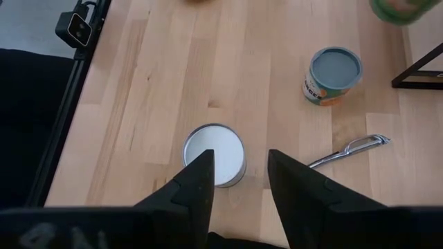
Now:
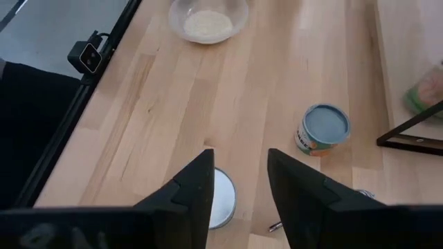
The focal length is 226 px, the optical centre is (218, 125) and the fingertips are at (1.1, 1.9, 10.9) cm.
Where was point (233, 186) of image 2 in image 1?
[241, 142]
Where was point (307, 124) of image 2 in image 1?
[315, 72]
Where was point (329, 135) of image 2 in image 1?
[339, 81]
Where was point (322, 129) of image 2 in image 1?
[331, 75]
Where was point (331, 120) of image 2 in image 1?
[341, 63]
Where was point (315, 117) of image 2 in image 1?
[323, 63]
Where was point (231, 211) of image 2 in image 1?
[241, 167]
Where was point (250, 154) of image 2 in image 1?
[257, 111]
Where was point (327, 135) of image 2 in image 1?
[338, 81]
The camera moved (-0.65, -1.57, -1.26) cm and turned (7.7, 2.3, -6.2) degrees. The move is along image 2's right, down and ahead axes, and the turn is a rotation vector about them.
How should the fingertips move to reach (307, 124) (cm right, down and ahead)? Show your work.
In image 1: (315, 72)
Lens distortion: small, but the shift is too small to rely on once the turn is undone
Depth ≈ 32.4 cm
Right of the camera = (x - centre x) * depth / focal length = (307 - 218) * 32.4 / 226 = 12.8 cm
Down from the camera = (y - centre y) * depth / focal length = (124 - 125) * 32.4 / 226 = -0.1 cm
From the fingertips = (right, down, depth) - fingertips = (12.8, -0.1, 32.4) - (1.1, 1.9, 10.9) = (11.7, -2.0, 21.5) cm
If I closed now, would that point be between the fingertips? no
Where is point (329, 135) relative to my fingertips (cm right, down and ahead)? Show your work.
In image 1: (339, 81)
Lens distortion: small, but the shift is too small to rely on once the turn is undone
Depth ≈ 31.7 cm
Right of the camera = (x - centre x) * depth / focal length = (329 - 218) * 31.7 / 226 = 15.6 cm
Down from the camera = (y - centre y) * depth / focal length = (135 - 125) * 31.7 / 226 = 1.4 cm
From the fingertips = (right, down, depth) - fingertips = (15.6, 1.4, 31.7) - (1.1, 1.9, 10.9) = (14.5, -0.5, 20.8) cm
If I closed now, would that point be between the fingertips? no
